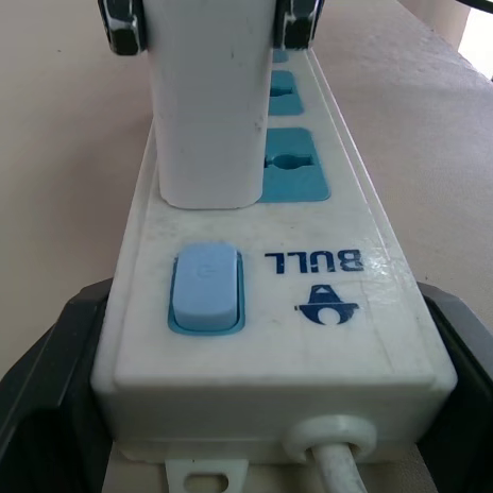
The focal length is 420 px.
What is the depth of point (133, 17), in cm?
6.8
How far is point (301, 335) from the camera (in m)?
0.069
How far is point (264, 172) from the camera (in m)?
0.102
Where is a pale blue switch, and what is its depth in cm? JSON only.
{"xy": [206, 270], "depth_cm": 7.5}
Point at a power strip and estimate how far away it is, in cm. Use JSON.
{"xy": [336, 358], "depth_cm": 6.6}
